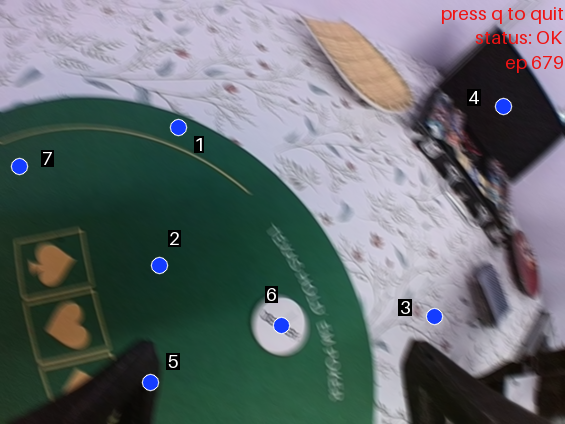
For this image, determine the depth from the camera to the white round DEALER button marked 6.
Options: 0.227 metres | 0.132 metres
0.227 metres
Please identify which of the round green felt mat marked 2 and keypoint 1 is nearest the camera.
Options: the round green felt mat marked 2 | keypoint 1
the round green felt mat marked 2
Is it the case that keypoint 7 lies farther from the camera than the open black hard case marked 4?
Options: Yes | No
No
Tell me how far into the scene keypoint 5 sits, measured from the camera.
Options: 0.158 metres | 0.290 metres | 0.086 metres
0.086 metres
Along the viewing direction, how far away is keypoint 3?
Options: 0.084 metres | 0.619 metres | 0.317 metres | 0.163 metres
0.317 metres
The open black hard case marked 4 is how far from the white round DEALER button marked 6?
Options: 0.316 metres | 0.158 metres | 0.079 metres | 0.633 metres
0.633 metres
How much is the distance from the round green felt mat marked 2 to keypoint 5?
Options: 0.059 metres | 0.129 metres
0.129 metres
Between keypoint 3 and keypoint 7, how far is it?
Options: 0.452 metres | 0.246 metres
0.452 metres
